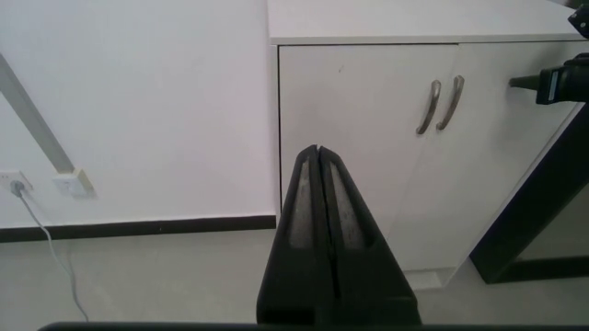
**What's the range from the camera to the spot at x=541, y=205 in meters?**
0.652 m.

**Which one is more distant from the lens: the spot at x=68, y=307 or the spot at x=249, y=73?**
The spot at x=68, y=307.

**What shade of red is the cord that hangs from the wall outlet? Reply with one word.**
White

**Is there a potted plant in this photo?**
No, there isn't.

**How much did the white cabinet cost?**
The photo can't tell us what the cabinet cost.

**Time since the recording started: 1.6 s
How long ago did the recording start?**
The recording started 1.6 s ago.

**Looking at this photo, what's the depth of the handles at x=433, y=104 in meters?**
0.394 m.

